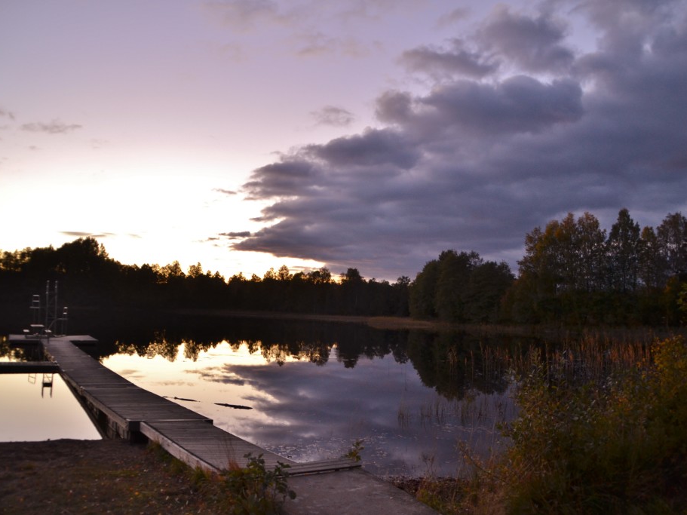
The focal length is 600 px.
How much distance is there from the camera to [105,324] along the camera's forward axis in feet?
154

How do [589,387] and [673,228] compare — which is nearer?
[589,387]

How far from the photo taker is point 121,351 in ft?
84.8

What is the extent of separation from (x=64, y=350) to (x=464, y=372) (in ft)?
44.5

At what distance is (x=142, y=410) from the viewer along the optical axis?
9929 mm

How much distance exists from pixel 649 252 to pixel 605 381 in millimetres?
40949

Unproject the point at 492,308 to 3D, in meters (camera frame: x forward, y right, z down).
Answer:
(51.95, 13.05, 4.42)

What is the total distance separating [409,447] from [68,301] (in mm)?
74889

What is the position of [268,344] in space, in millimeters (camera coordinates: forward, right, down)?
(31661, -3984, 4632)

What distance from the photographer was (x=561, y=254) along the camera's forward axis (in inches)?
1923

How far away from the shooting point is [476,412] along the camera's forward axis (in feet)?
41.6

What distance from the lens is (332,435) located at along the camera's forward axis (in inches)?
441

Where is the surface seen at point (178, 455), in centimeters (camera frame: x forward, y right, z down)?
(692, -190, 229)

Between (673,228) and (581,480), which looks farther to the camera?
(673,228)

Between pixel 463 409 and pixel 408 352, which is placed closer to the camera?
pixel 463 409

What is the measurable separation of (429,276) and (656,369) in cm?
5438

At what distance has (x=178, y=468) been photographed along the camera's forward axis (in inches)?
262

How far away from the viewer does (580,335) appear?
37.2 metres

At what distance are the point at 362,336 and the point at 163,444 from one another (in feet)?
113

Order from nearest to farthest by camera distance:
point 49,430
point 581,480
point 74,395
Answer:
1. point 581,480
2. point 49,430
3. point 74,395

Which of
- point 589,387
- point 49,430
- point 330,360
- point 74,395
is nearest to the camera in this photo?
point 589,387

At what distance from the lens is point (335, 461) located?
21.2 ft

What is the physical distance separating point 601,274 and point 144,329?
3665cm
